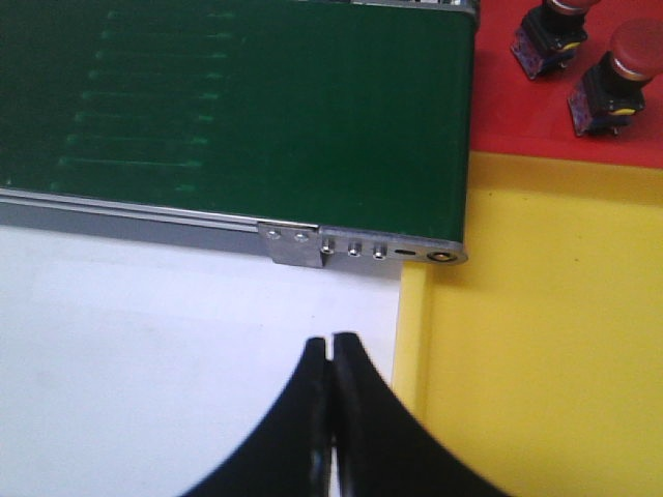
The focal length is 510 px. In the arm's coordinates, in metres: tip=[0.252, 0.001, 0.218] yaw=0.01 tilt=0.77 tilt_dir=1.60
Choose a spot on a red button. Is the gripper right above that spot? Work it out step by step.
Red button: pixel (636, 41)
Going straight down, the gripper lands at: (347, 426)
Error right in the picture ≈ 0.170 m
Error up in the picture ≈ 0.198 m
Picture right, in the arm's axes = (cos(yaw), sin(yaw)) = (cos(0.01), sin(0.01)) = (1.000, 0.010)
Picture up, in the arm's axes = (-sin(yaw), cos(yaw)) = (-0.010, 1.000)
Move = error right × picture right + error up × picture up = 0.170 × (1.000, 0.010) + 0.198 × (-0.010, 1.000) = (0.168, 0.200) m
Target = tip + move = (0.252, 0.001) + (0.168, 0.200) = (0.420, 0.201) m
Distance to move = √(0.168² + 0.200²) = 0.261 m
Lined up (within 0.02 m)? 0.261 ≥ 0.02, so no
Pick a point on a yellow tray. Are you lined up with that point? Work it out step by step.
Yellow tray: pixel (528, 364)
Going straight down, the gripper lands at: (347, 426)
Error right in the picture ≈ 0.109 m
Error up in the picture ≈ 0.034 m
Picture right, in the arm's axes = (cos(yaw), sin(yaw)) = (cos(0.01), sin(0.01)) = (1.000, 0.010)
Picture up, in the arm's axes = (-sin(yaw), cos(yaw)) = (-0.010, 1.000)
Move = error right × picture right + error up × picture up = 0.109 × (1.000, 0.010) + 0.034 × (-0.010, 1.000) = (0.109, 0.035) m
Target = tip + move = (0.252, 0.001) + (0.109, 0.035) = (0.361, 0.036) m
Distance to move = √(0.109² + 0.035²) = 0.114 m
Lined up (within 0.02 m)? 0.114 ≥ 0.02, so no
